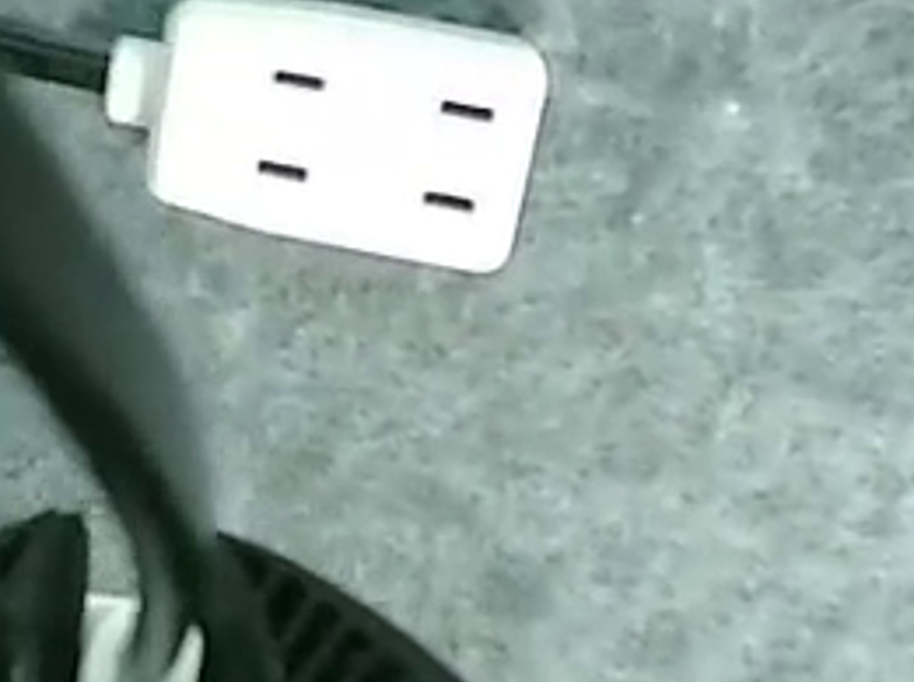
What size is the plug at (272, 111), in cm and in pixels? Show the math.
Real size ≈ 5.7 cm
Endpoints: (106, 78), (529, 162)
Size in pixels = √((529 − 106)² + (162 − 78)²) = 431 px
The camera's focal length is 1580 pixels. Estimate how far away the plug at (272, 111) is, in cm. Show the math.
Distance = focal length × real size ÷ size in pixels = 1580 × 5.7 ÷ 431 = 20.9 cm
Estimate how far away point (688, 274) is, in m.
0.219
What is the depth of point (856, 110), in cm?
21.2
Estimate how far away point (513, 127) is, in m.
0.199
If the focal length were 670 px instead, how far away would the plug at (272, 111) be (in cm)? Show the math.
Distance = focal length × real size ÷ size in pixels = 670 × 5.7 ÷ 431 = 8.9 cm
